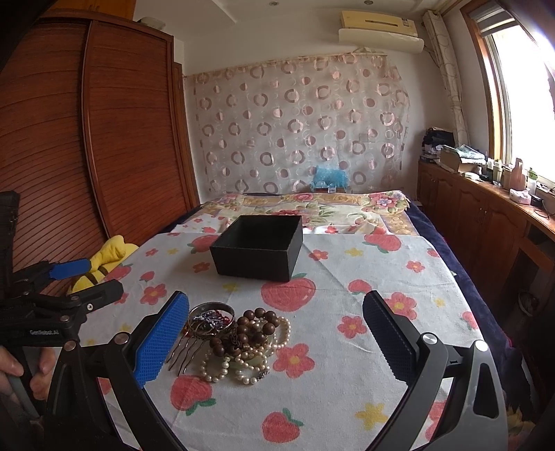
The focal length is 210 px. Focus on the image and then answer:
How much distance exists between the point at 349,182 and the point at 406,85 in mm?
1267

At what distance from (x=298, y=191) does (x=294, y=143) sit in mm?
519

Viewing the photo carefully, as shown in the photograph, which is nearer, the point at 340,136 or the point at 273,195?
the point at 273,195

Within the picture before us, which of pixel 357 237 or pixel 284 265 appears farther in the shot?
pixel 357 237

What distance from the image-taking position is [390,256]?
1.119ft

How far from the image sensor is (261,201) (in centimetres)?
153.7

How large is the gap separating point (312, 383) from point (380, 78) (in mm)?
2338

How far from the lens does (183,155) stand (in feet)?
4.38

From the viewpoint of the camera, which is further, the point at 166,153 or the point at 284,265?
the point at 166,153

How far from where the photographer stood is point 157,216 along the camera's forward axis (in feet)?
3.74

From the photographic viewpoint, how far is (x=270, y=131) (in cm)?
199.5

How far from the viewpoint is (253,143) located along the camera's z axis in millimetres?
2085

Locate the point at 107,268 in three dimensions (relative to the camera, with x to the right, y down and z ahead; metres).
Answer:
(-0.580, 0.119, 0.556)

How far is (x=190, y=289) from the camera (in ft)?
1.06

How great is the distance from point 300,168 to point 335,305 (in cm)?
202.1

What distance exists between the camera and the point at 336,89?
1.67 meters

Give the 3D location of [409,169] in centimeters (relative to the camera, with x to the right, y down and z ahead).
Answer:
(137.5, -67.2, 184.0)

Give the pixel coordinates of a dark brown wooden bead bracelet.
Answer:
[247,332]
